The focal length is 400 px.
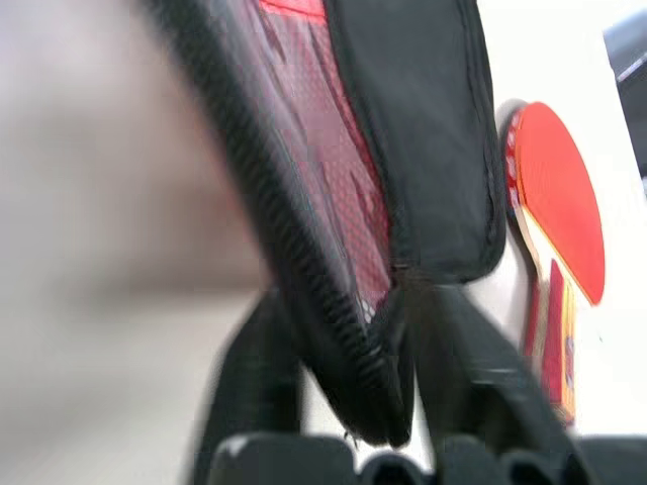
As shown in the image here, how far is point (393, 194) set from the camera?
168 millimetres

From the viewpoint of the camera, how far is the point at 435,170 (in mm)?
197

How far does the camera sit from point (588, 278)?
323mm

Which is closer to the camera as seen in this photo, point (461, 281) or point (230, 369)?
point (230, 369)

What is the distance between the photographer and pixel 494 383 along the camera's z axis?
61 mm

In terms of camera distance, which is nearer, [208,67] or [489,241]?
[208,67]

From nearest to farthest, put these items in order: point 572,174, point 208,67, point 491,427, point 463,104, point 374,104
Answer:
point 491,427
point 208,67
point 374,104
point 463,104
point 572,174

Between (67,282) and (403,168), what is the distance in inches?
5.28

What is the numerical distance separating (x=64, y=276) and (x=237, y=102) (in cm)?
6.1

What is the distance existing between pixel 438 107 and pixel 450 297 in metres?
0.164

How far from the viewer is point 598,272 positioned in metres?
0.341

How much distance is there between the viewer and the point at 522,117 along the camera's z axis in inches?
11.22

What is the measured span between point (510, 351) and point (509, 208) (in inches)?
8.68

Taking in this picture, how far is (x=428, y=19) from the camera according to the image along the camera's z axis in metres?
0.223

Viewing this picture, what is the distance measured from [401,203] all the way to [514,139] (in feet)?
0.503

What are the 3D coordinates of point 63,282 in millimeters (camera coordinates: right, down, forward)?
(-64, 9, 98)

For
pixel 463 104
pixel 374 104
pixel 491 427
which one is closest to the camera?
pixel 491 427

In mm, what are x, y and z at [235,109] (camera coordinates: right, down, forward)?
(-19, -29, 84)

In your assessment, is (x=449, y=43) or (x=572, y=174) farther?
(x=572, y=174)

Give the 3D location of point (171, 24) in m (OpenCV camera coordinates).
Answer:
(-0.034, -0.049, 0.088)

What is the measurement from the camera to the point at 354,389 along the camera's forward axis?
0.248ft

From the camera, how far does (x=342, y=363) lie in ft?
0.241

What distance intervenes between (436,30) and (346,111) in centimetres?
11.5
